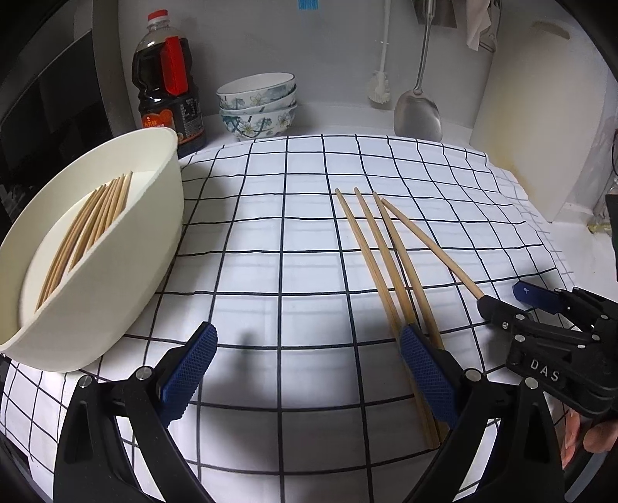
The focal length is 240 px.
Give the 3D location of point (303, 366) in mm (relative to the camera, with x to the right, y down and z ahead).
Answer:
(-4, 63, 129)

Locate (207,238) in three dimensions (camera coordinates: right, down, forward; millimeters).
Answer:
(-90, -18, 194)

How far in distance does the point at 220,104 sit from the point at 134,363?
32.5 cm

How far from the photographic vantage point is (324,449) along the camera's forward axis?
0.319 ft

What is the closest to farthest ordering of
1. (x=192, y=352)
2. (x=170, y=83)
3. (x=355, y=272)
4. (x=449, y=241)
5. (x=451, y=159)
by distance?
(x=192, y=352) < (x=355, y=272) < (x=449, y=241) < (x=170, y=83) < (x=451, y=159)

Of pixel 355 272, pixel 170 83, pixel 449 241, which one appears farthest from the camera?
pixel 170 83

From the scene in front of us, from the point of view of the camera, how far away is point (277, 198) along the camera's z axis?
9.01 inches

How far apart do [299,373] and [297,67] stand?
430mm

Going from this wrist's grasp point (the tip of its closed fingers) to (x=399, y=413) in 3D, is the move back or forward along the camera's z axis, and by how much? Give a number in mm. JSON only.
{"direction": "back", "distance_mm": 21}

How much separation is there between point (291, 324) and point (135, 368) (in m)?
0.115

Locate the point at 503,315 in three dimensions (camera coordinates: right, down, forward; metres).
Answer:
(0.134, 0.039, 0.119)

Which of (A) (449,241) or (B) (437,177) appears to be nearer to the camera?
(A) (449,241)

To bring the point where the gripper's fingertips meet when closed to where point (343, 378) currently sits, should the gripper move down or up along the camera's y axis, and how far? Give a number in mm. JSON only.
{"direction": "down", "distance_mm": 35}

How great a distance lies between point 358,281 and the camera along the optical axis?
0.555 ft

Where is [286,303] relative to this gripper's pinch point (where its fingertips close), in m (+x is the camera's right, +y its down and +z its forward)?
(-0.015, -0.005, 0.027)

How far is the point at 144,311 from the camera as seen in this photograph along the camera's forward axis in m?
0.144

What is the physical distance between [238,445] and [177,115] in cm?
37.6

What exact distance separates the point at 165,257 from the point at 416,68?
48.2cm

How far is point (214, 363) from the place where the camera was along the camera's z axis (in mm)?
126

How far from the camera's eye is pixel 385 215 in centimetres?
21.4

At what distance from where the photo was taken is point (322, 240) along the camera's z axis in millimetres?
194

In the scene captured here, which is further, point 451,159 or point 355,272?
point 451,159

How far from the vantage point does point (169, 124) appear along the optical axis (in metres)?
0.256

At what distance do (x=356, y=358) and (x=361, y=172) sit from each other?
213 millimetres

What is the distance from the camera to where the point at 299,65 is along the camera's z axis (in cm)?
30.2

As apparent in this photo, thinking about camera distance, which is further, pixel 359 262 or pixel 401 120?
pixel 401 120

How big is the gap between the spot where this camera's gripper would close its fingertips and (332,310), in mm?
29
